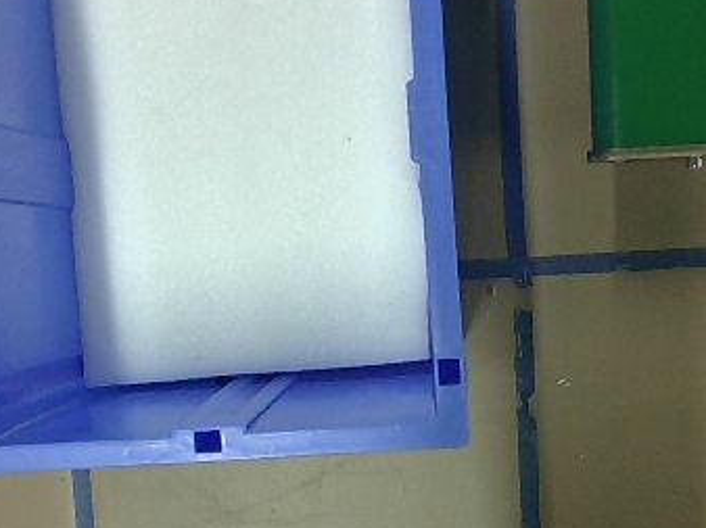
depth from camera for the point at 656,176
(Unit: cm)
49cm
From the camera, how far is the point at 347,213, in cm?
47cm
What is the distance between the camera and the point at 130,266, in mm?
481mm
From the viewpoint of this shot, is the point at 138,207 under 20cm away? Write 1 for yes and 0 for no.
0
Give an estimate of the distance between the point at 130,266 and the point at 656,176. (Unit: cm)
27cm
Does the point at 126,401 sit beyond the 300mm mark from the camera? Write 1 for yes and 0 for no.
1
